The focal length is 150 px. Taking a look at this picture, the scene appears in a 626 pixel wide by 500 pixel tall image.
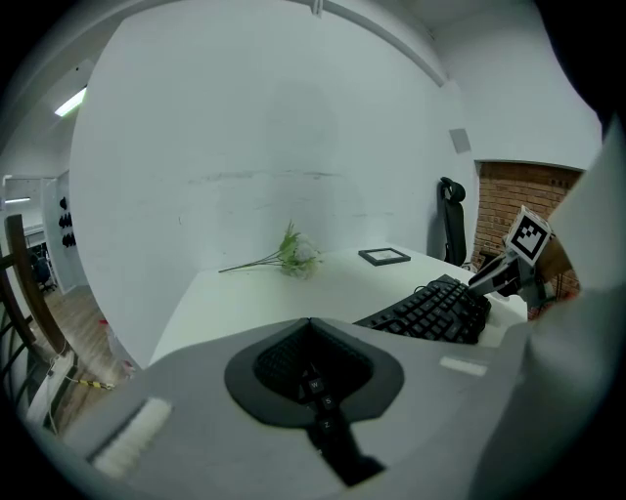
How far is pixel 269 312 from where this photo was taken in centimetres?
26.3

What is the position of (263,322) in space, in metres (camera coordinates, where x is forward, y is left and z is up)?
(0.238, 0.083, -0.133)

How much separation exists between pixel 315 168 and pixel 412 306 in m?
0.481

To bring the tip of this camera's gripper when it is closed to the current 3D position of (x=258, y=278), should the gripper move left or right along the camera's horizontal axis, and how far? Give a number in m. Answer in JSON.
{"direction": "left", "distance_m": 0.148}

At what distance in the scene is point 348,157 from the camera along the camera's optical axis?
506mm

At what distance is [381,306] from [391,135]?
2.490 ft

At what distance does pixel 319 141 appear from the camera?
450 mm

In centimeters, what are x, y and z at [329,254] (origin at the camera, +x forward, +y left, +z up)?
(53.9, -6.9, -2.4)

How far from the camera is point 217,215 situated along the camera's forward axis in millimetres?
398

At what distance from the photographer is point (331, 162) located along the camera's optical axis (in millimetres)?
486

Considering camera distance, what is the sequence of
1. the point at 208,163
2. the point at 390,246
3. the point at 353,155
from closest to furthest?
the point at 208,163
the point at 353,155
the point at 390,246

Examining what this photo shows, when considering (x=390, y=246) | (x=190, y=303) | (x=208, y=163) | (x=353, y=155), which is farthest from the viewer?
(x=390, y=246)

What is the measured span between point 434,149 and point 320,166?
91.6cm

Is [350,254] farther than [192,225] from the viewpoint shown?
Yes

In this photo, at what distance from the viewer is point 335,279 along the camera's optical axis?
1.222 feet

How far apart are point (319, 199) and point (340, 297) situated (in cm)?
34.4

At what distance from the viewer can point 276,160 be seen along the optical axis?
420mm

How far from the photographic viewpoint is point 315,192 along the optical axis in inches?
19.47

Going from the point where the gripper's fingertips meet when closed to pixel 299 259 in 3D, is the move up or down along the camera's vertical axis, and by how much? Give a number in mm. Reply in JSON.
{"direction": "up", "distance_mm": 25}

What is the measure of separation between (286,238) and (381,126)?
0.674m

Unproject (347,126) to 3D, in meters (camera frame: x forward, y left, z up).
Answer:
(0.468, -0.145, 0.473)

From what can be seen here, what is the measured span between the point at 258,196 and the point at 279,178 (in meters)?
0.088

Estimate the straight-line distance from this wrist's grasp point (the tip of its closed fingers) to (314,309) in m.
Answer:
0.176

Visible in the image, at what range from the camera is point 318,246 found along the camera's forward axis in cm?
54.6

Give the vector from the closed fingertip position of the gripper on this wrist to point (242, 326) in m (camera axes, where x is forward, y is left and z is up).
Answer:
(0.116, 0.127, -0.085)

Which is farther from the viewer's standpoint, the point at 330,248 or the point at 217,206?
the point at 330,248

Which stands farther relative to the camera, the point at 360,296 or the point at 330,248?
the point at 330,248
